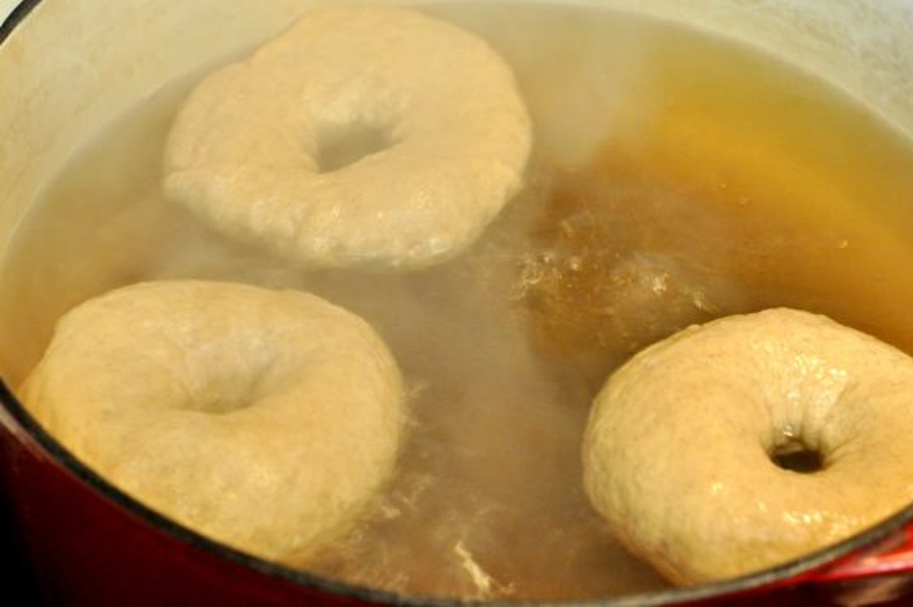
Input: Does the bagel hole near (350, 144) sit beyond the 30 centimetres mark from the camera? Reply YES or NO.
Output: YES
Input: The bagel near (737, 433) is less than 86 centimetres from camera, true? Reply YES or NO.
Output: YES
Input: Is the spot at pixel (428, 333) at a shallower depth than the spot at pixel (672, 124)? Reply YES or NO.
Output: YES
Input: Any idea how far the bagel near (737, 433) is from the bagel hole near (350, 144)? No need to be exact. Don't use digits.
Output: seventeen centimetres
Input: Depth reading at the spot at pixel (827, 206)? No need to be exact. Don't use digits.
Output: fifty-one centimetres
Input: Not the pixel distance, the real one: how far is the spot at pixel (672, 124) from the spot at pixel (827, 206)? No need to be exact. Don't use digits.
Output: six centimetres
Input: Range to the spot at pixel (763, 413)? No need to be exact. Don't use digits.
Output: forty-four centimetres
